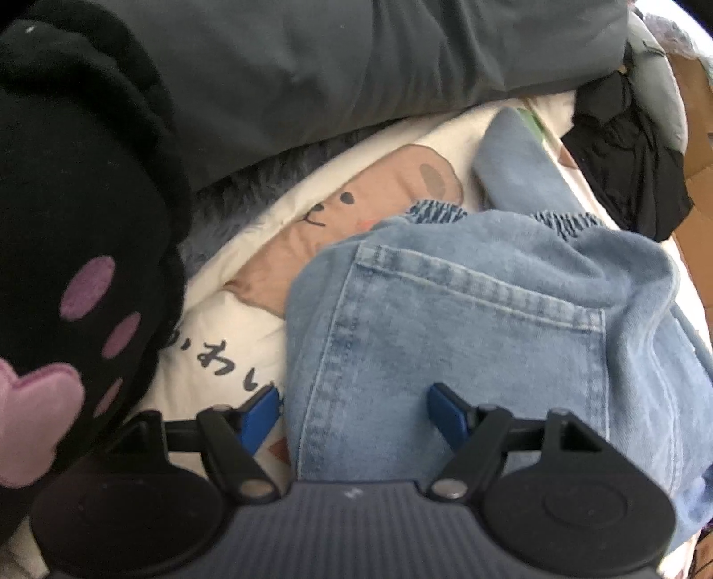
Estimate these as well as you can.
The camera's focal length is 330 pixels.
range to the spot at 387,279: 15.9cm.
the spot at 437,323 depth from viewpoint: 15.2cm.
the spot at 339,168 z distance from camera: 24.3cm.
